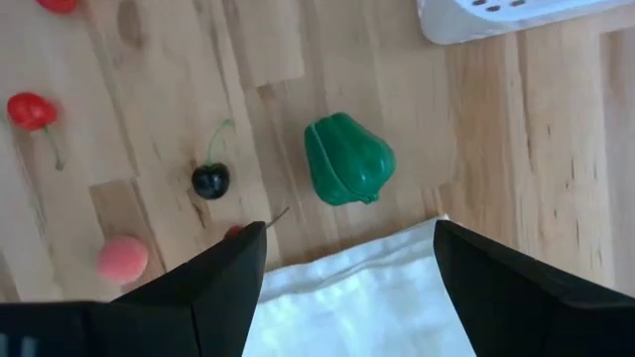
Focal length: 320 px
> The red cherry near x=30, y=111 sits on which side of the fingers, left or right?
left
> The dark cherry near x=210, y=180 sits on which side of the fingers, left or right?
left
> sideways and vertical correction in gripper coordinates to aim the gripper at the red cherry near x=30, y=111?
left by 20.4 cm, then up by 2.4 cm
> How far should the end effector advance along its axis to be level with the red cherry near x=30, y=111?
11.7 cm
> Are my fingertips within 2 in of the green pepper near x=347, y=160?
no
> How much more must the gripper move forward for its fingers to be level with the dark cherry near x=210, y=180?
9.8 cm
